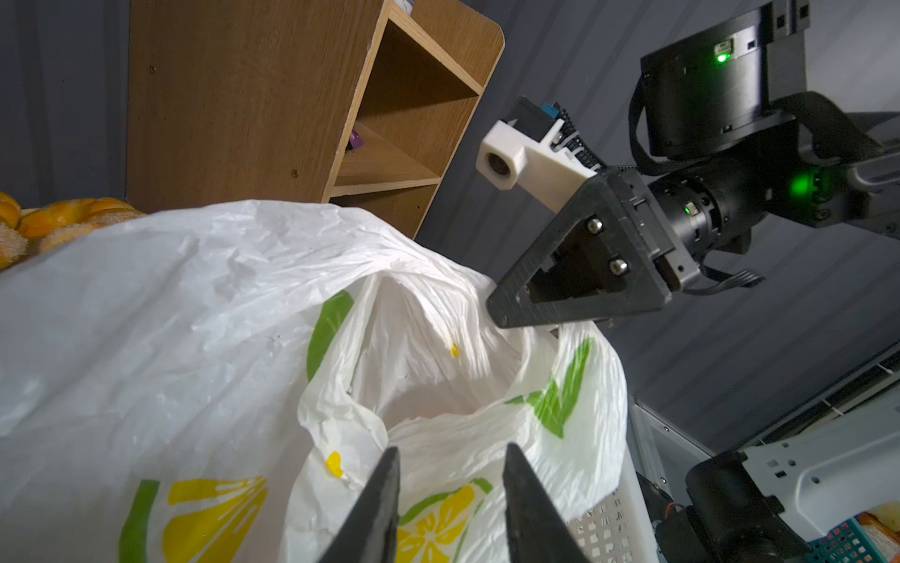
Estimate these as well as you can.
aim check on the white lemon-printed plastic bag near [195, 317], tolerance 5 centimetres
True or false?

false

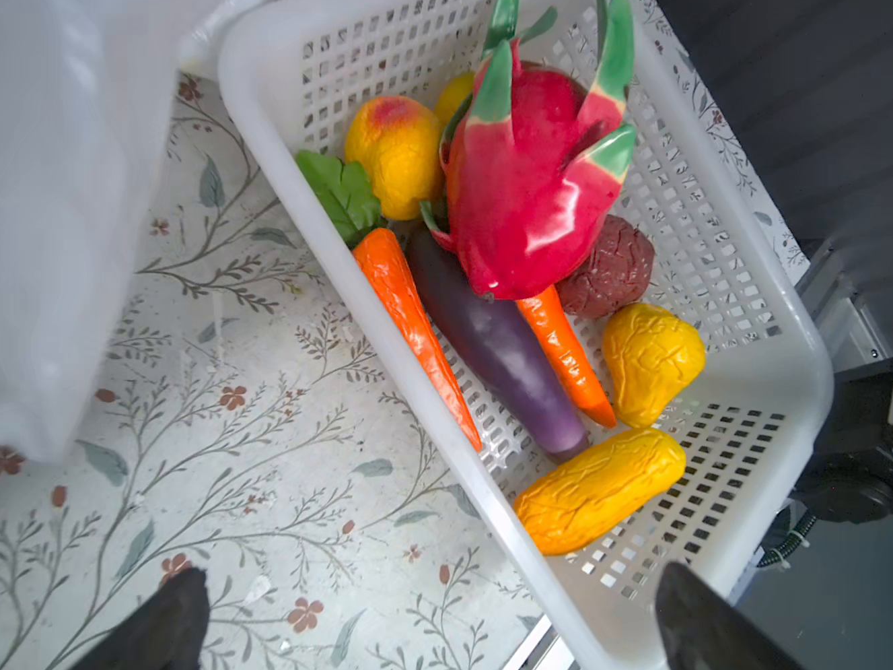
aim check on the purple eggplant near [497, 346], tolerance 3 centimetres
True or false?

false

